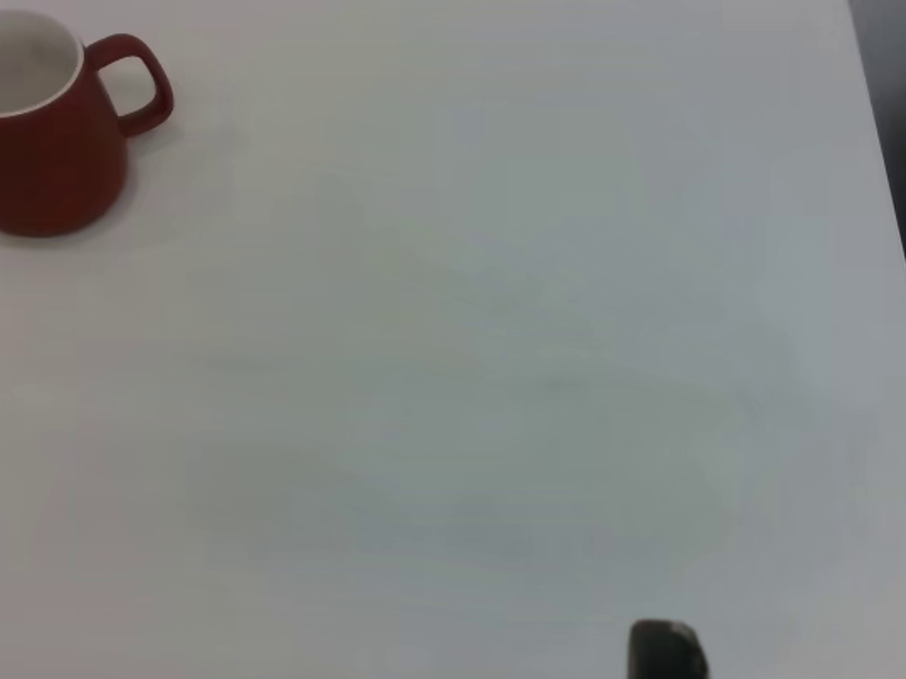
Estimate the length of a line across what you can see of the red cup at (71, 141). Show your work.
Real size ~ 10.0 cm
Opposite edges: (71, 34), (71, 229)
Size in pixels = 229 - 34 = 195 px
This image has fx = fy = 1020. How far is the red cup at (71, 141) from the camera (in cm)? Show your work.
Depth = focal length * real size / size in pixels = 1020 * 10.0 / 195 = 52.3 cm
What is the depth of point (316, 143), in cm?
61.4
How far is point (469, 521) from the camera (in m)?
0.500
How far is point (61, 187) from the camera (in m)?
0.528
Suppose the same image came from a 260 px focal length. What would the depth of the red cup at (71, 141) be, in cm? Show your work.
Depth = focal length * real size / size in pixels = 260 * 10.0 / 195 = 13.3 cm
